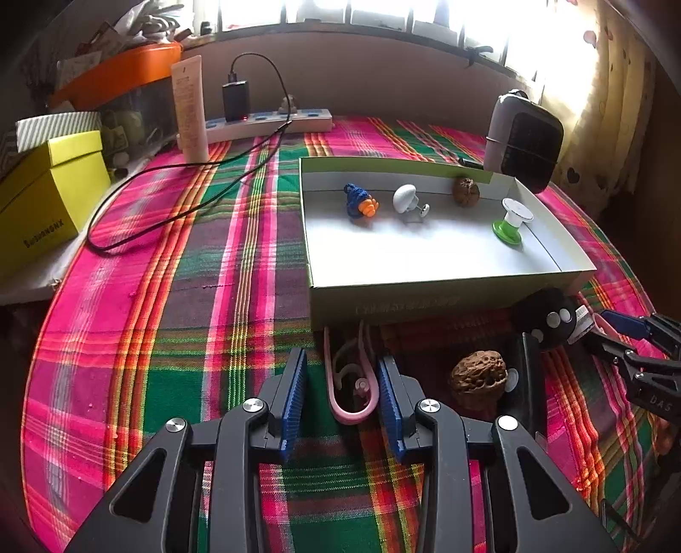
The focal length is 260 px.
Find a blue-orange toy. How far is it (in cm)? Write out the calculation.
Location: (360, 204)
Edges: (346, 202), (373, 198)
Apparent size = √((373 - 346)² + (202 - 198)²) = 27 px
Actual size ≈ 2.1 cm
Depth = focal length × actual size / apparent size = 260 × 2.1 / 27 = 20.2 cm
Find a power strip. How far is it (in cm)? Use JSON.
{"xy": [263, 123], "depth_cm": 32.7}
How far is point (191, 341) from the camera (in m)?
0.128
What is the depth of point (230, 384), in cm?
11.6
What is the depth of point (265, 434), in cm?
7.0
